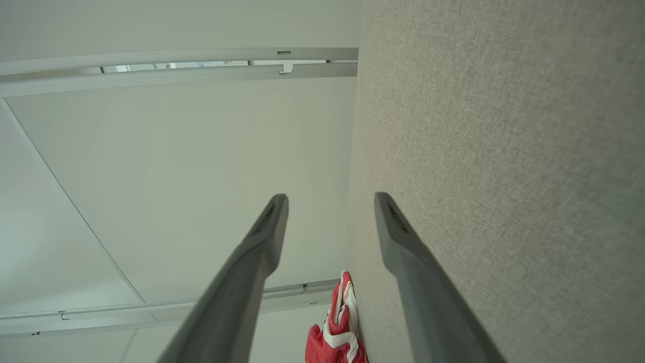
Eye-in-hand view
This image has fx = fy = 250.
What distance separates pixel (239, 274) from the camera in mm?
Answer:
74 millimetres.
I'd like to know the distance between pixel (368, 256) and pixel (425, 29). In mm, please.
Answer:
Around 324 millimetres, point to point.
Give me the direct distance from pixel (240, 220) to pixel (98, 108). In mm, please.
Answer:
Around 560 millimetres.
